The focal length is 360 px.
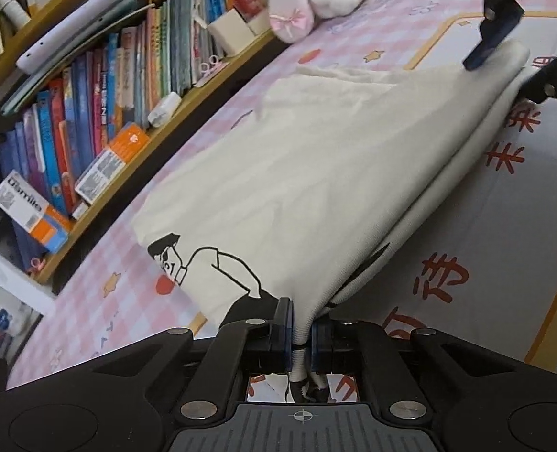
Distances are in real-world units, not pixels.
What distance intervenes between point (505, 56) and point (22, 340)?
0.800 metres

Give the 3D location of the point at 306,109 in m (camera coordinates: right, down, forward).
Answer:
(0.025, -0.106, 0.311)

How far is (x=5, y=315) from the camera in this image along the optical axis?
1.663 ft

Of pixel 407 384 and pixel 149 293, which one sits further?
pixel 149 293

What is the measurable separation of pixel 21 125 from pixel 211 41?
0.373m

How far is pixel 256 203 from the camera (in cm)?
26.3

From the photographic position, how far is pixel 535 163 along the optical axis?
16.4 cm

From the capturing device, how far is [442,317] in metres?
0.152

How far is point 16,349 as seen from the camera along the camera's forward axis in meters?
0.529

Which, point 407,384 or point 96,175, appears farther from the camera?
point 96,175

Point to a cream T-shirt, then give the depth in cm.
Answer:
(328, 156), 24.8 cm

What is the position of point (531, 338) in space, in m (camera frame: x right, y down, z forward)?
(0.107, 0.049, 0.119)

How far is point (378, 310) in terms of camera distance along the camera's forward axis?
0.176m

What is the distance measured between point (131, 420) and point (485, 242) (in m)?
0.171

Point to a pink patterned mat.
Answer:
(542, 224)

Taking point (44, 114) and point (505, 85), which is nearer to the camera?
point (505, 85)

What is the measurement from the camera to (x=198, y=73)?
0.590 metres

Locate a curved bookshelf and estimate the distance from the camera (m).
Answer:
[88,104], 0.515 m

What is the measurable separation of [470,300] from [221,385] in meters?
0.129

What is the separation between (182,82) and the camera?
58.3 centimetres
